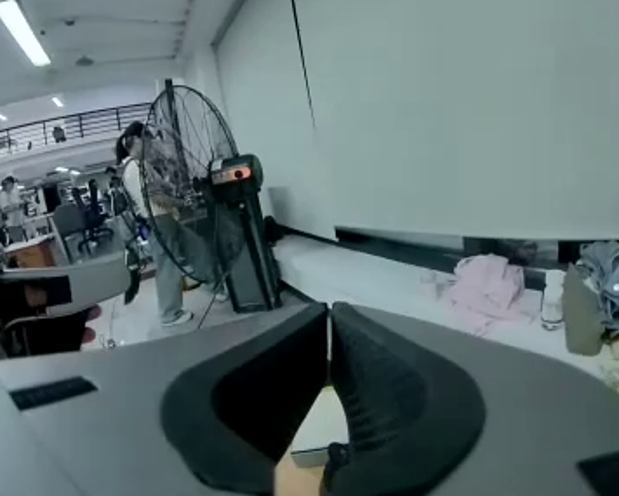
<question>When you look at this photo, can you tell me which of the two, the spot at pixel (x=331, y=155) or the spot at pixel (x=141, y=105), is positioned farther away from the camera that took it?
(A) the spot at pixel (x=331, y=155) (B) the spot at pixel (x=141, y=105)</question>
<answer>B</answer>
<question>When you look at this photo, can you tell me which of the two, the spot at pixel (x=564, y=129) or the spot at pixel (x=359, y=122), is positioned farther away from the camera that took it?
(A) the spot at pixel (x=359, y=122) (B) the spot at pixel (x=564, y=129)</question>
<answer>A</answer>
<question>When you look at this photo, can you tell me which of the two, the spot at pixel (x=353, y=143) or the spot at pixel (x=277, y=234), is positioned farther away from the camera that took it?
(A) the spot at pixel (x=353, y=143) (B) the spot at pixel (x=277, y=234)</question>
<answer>B</answer>
